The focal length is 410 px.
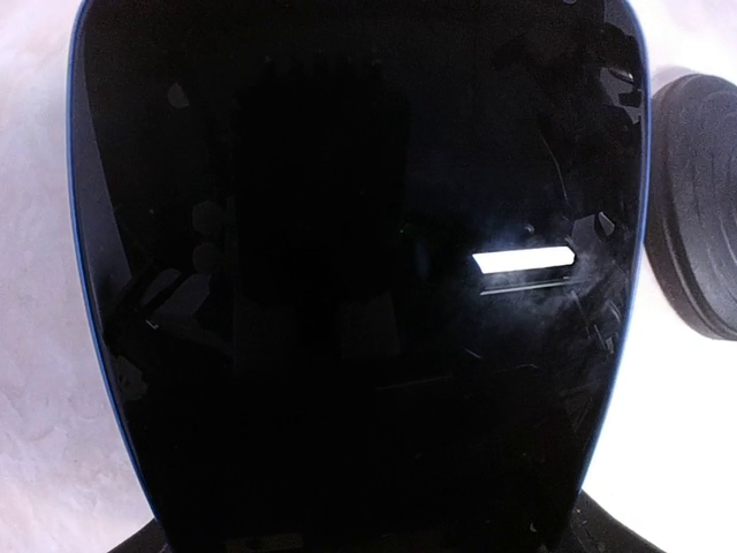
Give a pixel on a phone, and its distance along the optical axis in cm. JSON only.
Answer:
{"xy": [346, 346], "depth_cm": 5.4}

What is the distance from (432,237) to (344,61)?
26mm

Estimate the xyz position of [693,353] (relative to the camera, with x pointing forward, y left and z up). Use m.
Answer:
(0.124, -0.129, -0.030)

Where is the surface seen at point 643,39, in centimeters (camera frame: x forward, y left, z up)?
(12.7, -11.8, 10.2)

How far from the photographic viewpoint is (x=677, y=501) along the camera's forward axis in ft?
0.404

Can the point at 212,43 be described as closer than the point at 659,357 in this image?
Yes

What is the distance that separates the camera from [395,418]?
5.6 centimetres

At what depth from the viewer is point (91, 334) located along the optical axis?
0.352 ft

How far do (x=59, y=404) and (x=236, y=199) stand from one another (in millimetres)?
117

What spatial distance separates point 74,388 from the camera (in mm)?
106

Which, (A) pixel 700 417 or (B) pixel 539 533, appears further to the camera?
(A) pixel 700 417

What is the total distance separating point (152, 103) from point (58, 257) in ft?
0.313

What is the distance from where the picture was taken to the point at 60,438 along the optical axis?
10.5cm

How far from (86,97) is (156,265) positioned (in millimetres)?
28

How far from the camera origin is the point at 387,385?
0.182ft

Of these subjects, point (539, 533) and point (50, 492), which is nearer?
point (539, 533)

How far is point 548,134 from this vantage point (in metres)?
0.051

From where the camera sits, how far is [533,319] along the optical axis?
56 mm
